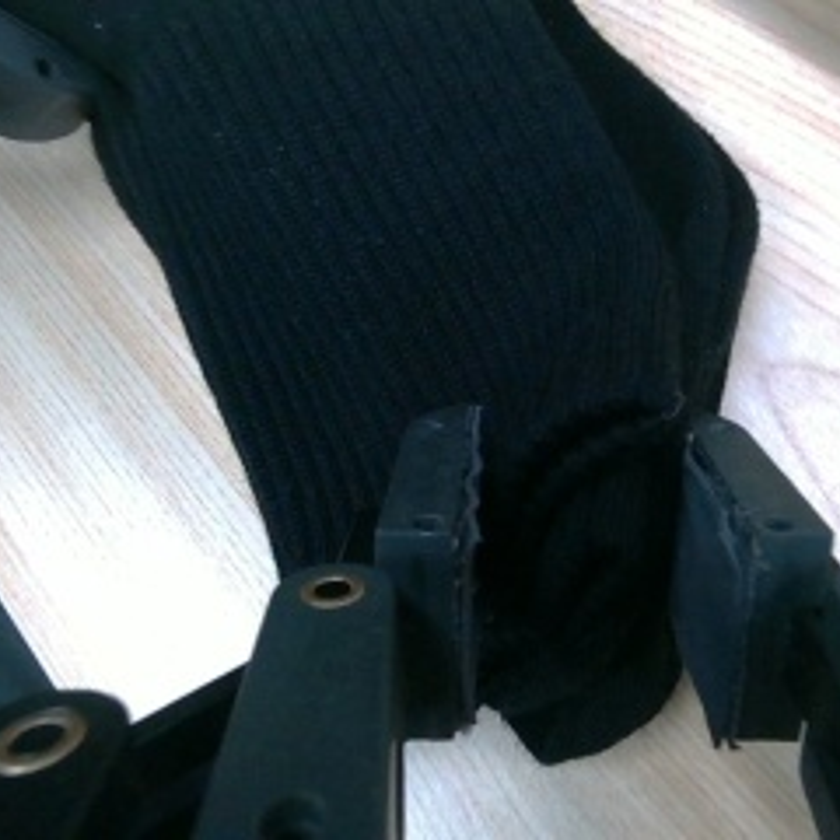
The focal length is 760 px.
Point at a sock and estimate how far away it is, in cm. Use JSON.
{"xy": [442, 215], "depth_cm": 10.3}
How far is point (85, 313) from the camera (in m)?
0.16
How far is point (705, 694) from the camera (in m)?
0.08
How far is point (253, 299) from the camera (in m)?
0.11
